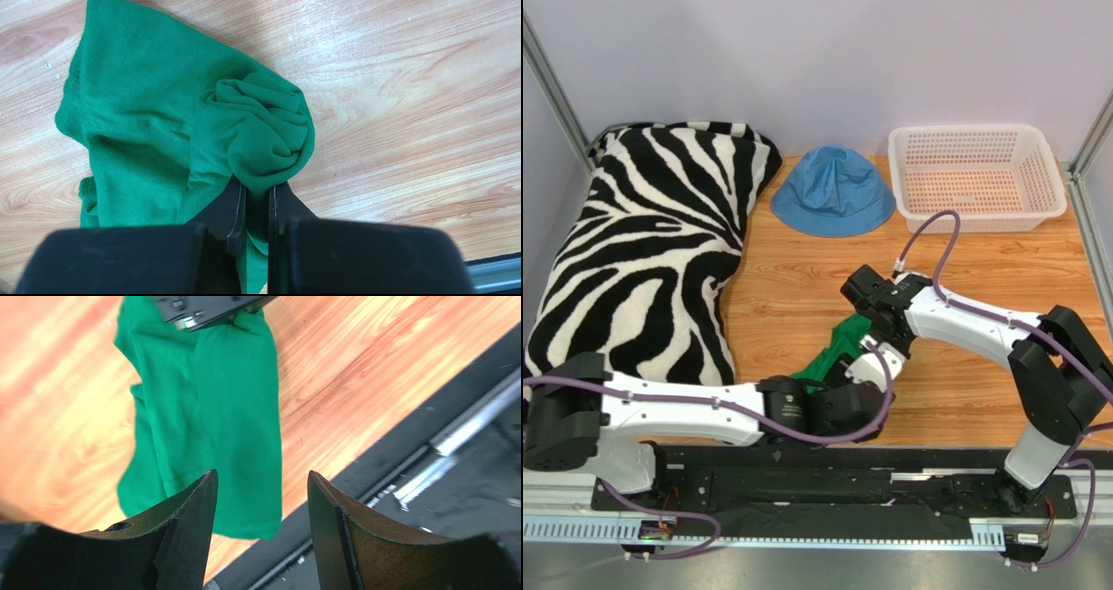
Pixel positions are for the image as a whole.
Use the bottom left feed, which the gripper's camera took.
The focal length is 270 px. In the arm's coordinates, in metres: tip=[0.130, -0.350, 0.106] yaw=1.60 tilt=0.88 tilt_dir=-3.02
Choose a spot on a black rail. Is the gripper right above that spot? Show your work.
Black rail: at (404, 465)
Where the gripper would land: (274, 468)
Error right in the picture: about 0.120 m
Error up in the picture: about 0.001 m
Picture right, in the arm's axes = (cos(yaw), sin(yaw)) = (cos(1.60), sin(1.60)) = (-0.029, 1.000)
Picture up, in the arm's axes = (-sin(yaw), cos(yaw)) = (-1.000, -0.029)
Move = error right * picture right + error up * picture up = 0.120 * (-0.029, 1.000) + 0.001 * (-1.000, -0.029) = (-0.004, 0.120) m
Target = tip + move = (0.130, -0.350) + (-0.004, 0.120) = (0.126, -0.230) m
Length of the move = sqrt((-0.004)^2 + 0.120^2) = 0.120 m
Lined up (within 0.02 m)? 0.120 >= 0.02, so no
